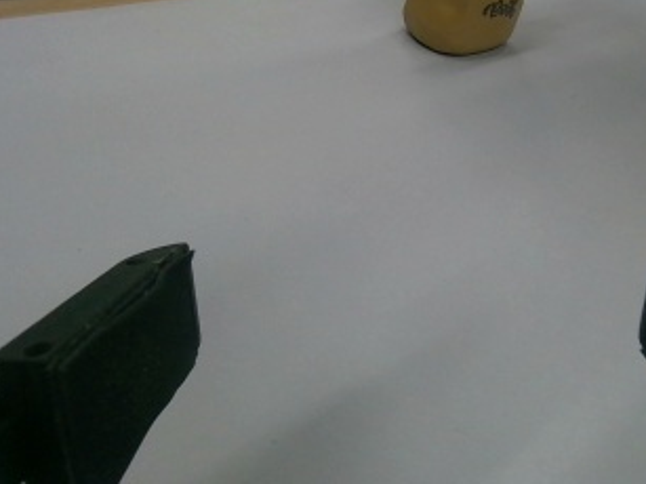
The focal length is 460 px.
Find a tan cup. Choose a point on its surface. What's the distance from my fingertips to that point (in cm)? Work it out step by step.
Where the fingertips would meet: at (409, 262), depth ≈ 11.4 cm
Tan cup: at (461, 11), depth ≈ 30.1 cm
Forward = object depth - fingertip depth = 30.1 - 11.4 = 18.7 cm
Right of the fingertips ≈ 5.1 cm
Down from the fingertips ≈ -15.3 cm
Distance = sqrt(forward^2 + right^2 + down^2) = sqrt(18.7^2 + 5.1^2 + (-15.3)^2) = 24.7 cm
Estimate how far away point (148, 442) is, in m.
0.129
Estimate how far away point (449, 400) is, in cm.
14.7
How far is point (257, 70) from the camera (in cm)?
28.5
